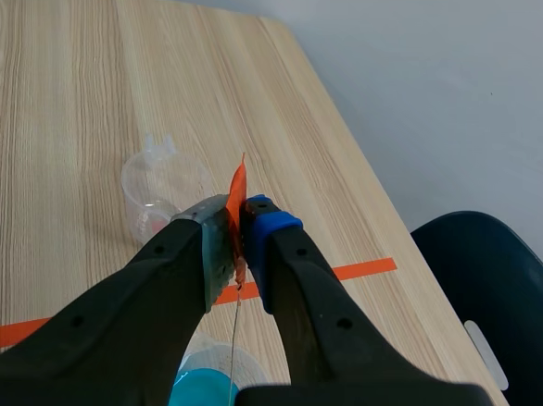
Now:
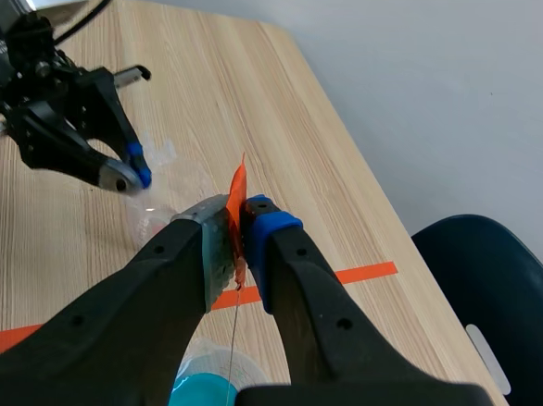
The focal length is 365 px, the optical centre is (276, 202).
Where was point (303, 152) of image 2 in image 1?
[303, 148]
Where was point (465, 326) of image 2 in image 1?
[464, 323]
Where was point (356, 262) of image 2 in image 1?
[355, 258]
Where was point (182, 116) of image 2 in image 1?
[181, 111]
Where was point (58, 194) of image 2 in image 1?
[57, 189]
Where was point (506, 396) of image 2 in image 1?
[504, 392]
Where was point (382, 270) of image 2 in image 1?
[381, 266]
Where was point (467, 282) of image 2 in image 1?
[466, 279]
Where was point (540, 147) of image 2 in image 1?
[540, 144]
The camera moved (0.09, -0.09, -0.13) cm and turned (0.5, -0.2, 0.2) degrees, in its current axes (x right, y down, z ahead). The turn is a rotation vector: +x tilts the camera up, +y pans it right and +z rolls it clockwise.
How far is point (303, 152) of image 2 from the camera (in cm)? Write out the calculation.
Same point in image 1: (303, 148)
Lens distortion: small
With the camera's turn undone = (303, 148) rotated by (-0.5, 0.2, -0.2) degrees = (304, 151)
Parallax in x = 304 - 303 = 1 px, too small to triangulate
Depth ~ 63.4 cm
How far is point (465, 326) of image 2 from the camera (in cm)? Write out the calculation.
Same point in image 1: (464, 323)
Lens distortion: small
With the camera's turn undone = (464, 323) rotated by (-0.5, 0.2, -0.2) degrees = (467, 326)
Parallax in x = 467 - 465 = 2 px, too small to triangulate
Depth ~ 60.0 cm
